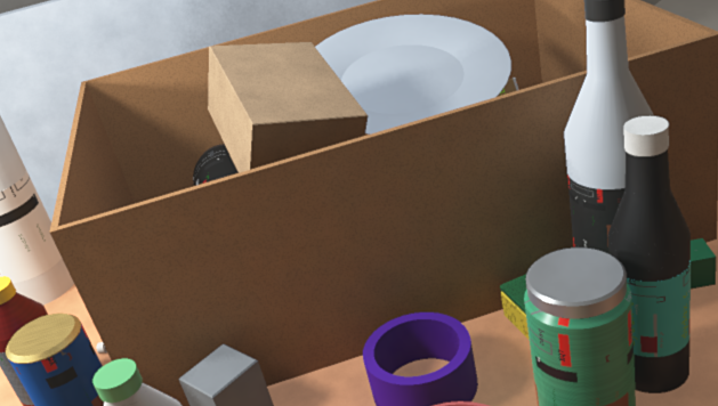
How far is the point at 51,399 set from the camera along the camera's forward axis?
2.267 ft

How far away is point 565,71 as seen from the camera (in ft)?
3.428

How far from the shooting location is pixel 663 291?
600mm

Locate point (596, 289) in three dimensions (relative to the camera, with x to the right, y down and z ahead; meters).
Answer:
(0.166, 0.060, 0.554)

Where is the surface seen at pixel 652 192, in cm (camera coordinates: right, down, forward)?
(21.2, -0.8, 57.5)

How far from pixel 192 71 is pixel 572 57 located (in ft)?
1.574

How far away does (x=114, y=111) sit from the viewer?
101.0 cm

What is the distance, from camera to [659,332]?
2.032ft

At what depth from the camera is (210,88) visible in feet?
2.681

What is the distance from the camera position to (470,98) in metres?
0.853

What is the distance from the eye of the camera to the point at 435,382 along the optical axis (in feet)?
2.139

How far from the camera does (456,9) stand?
1.057 metres

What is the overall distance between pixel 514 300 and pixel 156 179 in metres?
0.539

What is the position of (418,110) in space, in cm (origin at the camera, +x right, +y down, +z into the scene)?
(6.4, -10.0, 86.3)

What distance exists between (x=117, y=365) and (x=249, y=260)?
173 mm
